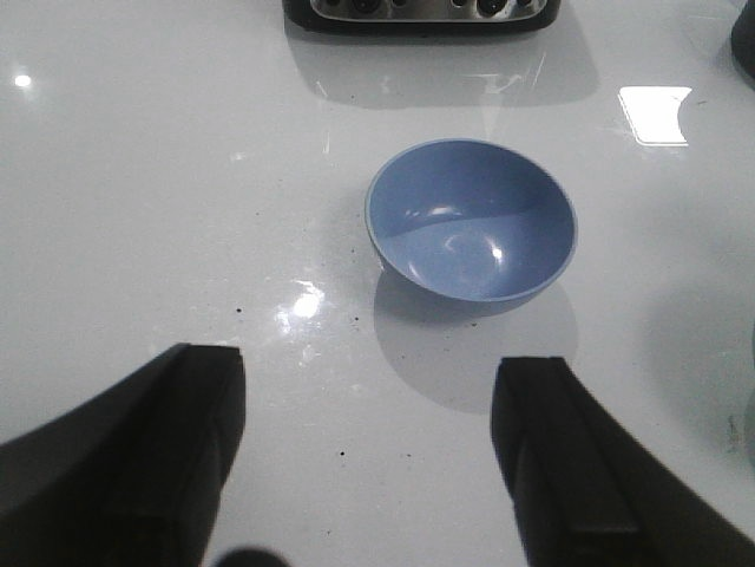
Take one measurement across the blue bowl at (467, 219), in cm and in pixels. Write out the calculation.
Physical size ~ 13.3 cm
Edge pixels: (373, 182), (569, 260)
Apparent size = sqrt((569 - 373)**2 + (260 - 182)**2) = 211 px
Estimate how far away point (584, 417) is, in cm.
9.2
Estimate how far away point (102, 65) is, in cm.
52.6
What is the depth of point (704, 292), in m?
0.41
